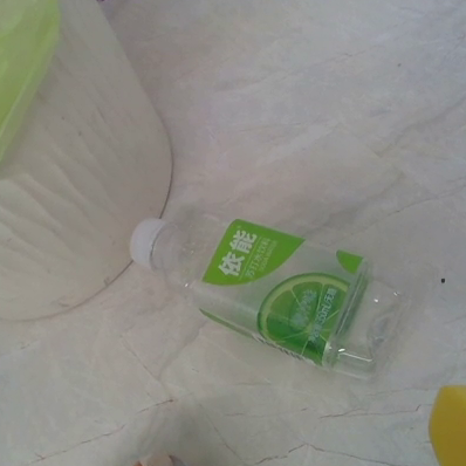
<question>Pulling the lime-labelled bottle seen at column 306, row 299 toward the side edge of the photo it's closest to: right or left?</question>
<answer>right</answer>
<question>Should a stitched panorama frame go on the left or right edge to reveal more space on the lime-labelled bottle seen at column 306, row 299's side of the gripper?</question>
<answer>right</answer>
